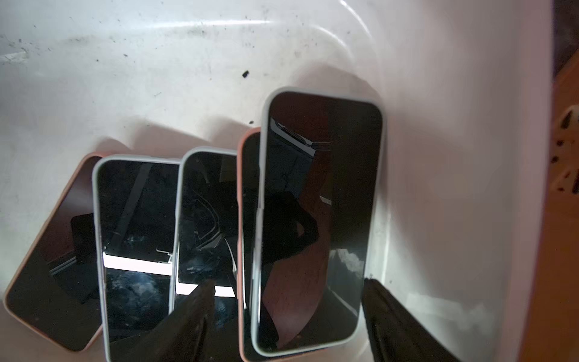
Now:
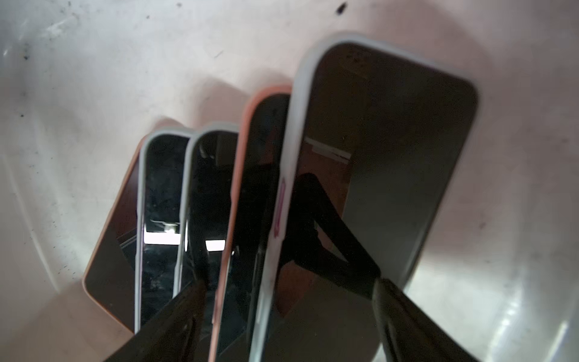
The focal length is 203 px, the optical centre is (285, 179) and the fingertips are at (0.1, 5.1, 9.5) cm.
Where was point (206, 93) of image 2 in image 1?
[146, 122]
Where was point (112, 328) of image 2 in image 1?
[37, 345]
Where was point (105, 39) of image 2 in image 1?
[54, 72]
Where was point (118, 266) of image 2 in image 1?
[46, 287]
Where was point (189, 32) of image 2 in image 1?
[133, 75]
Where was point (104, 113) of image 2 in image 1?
[47, 133]
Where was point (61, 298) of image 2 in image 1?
out of view
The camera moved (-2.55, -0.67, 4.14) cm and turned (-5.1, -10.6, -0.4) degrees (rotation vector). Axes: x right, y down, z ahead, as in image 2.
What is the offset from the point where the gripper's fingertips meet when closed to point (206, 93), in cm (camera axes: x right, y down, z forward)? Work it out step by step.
Same point in image 1: (146, 122)
Lens distortion: small
Without the rotation = (146, 122) rotated by (5.1, 10.6, 0.4) degrees = (193, 108)
Disparity in y = 108 - 93 = 15 px
Pixels from centre = 108 - 179 = -71 px
Depth = (focal length * move down - pixels from centre * move ahead) / disparity = (203 * (-0.67) - (-71) * 4.14) / 15 = (-136.01 - (-293.94)) / 15 = 157.93 / 15 = 10.5 cm
Right of the camera ≈ -4.1 cm
Down from the camera ≈ -4.2 cm
From the fingertips = (right, down, depth) - fingertips = (-4.1, -4.2, 10.5) - (0.1, 5.1, 9.5) = (-4.2, -9.3, 1.0) cm
Would closing now pinch that exact spot? no
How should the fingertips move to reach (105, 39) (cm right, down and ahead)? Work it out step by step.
Same point in image 1: (54, 72)
Lens distortion: small
Without the rotation = (54, 72) rotated by (5.1, 10.6, 0.4) degrees = (119, 67)
Disparity in y = 67 - 39 = 28 px
Pixels from centre = 67 - 179 = -112 px
Depth = (focal length * move down - pixels from centre * move ahead) / disparity = (203 * (-0.67) - (-112) * 4.14) / 28 = (-136.01 - (-463.68)) / 28 = 327.67 / 28 = 11.7 cm
Right of the camera ≈ -10.4 cm
Down from the camera ≈ -7.5 cm
From the fingertips = (right, down, depth) - fingertips = (-10.4, -7.5, 11.7) - (0.1, 5.1, 9.5) = (-10.5, -12.6, 2.2) cm
Would closing now pinch that exact spot? no
